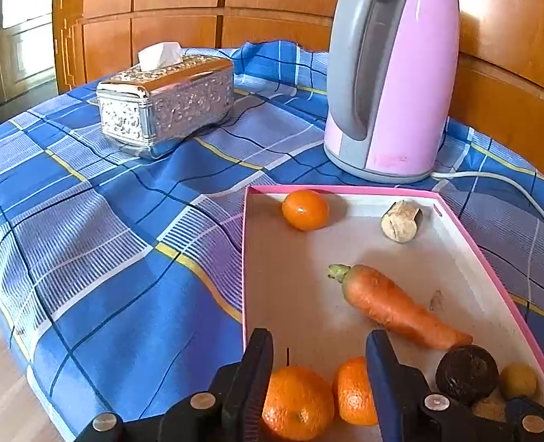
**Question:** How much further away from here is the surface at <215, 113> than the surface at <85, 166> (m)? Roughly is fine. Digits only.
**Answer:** 0.08

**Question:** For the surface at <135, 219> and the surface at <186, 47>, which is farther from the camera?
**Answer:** surface at <186, 47>

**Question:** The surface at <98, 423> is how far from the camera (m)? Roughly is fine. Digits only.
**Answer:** 0.06

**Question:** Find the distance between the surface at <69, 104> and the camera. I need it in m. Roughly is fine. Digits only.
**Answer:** 0.58

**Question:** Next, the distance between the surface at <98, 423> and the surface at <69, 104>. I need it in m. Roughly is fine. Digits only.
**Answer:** 0.72

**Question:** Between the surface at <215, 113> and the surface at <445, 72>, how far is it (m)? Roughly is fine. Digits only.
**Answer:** 0.30

